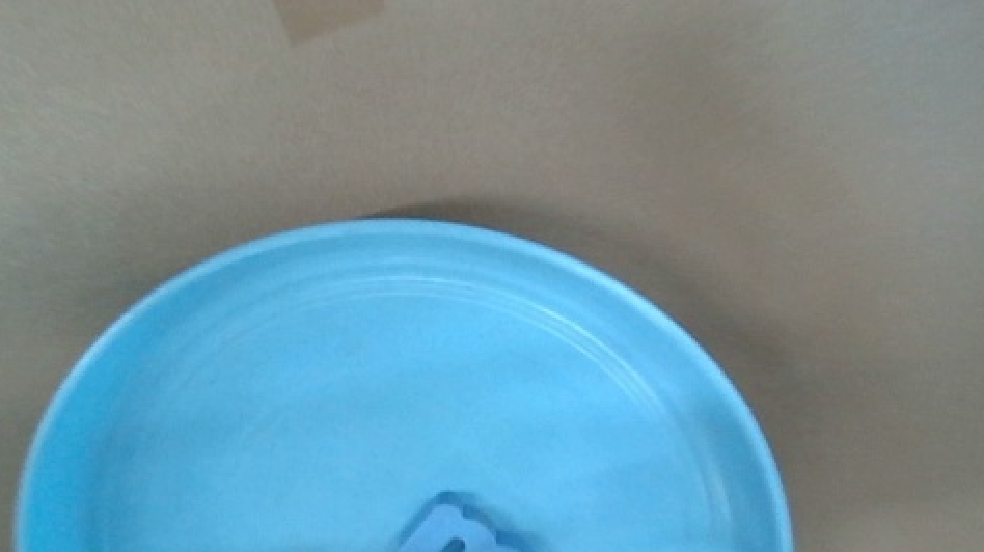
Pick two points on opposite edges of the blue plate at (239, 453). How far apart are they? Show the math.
Actual size ≈ 18.8 cm
Edges: (20, 509), (781, 491)
Size in pixels = √((781 − 20)² + (509 − 491)²) = 761 px
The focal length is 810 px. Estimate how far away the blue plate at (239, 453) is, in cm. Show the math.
Depth = focal length × actual size / size in pixels = 810 × 18.8 / 761 = 20.0 cm
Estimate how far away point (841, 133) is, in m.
0.190
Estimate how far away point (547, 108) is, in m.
0.189
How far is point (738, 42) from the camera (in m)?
0.184
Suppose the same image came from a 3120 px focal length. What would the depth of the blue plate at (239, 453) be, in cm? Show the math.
Depth = focal length × actual size / size in pixels = 3120 × 18.8 / 761 = 77.1 cm
